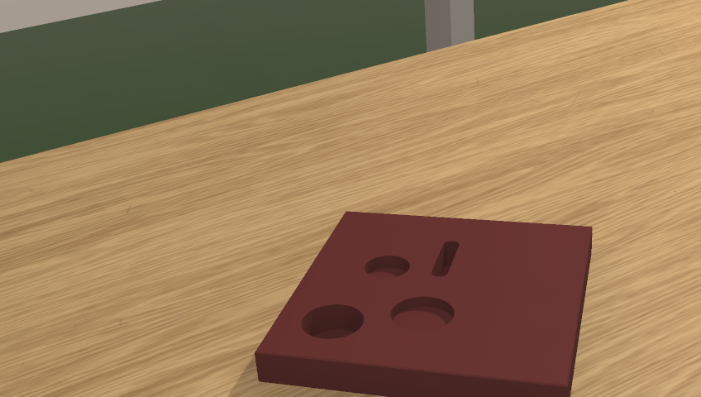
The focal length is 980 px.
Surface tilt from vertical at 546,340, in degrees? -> 90 deg
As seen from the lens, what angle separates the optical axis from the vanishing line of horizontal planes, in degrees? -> 25 deg
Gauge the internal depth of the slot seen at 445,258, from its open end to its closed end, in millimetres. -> 11mm
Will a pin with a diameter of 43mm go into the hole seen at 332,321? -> No
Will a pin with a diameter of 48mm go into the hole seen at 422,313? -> No
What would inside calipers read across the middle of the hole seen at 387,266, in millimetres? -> 19mm
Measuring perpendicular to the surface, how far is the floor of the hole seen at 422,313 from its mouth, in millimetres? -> 5mm
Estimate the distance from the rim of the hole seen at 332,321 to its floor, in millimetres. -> 12mm
